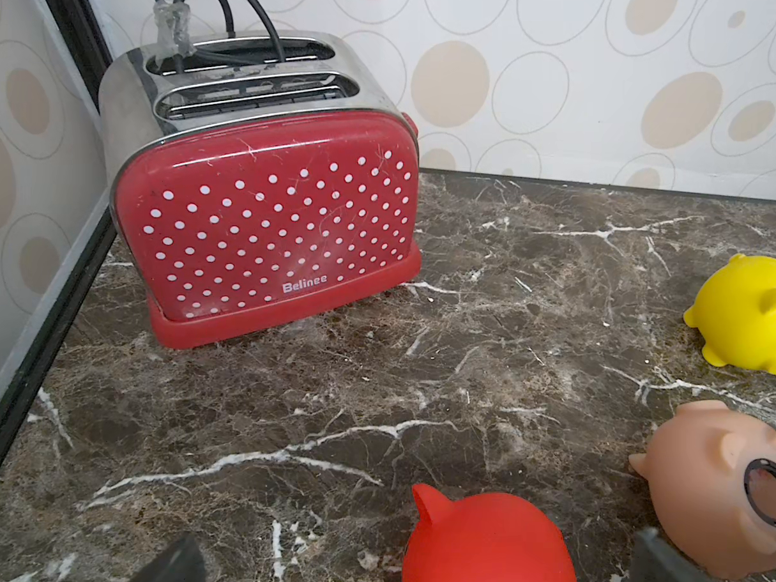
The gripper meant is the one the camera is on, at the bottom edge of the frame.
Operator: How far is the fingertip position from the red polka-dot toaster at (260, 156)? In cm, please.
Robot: 28.9 cm
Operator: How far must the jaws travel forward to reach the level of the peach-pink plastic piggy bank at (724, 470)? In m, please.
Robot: 0.164 m
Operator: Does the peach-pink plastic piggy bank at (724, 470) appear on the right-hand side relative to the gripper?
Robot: Yep
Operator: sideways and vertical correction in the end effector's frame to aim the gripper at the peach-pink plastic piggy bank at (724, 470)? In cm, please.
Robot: 22.0 cm right and 13.6 cm down
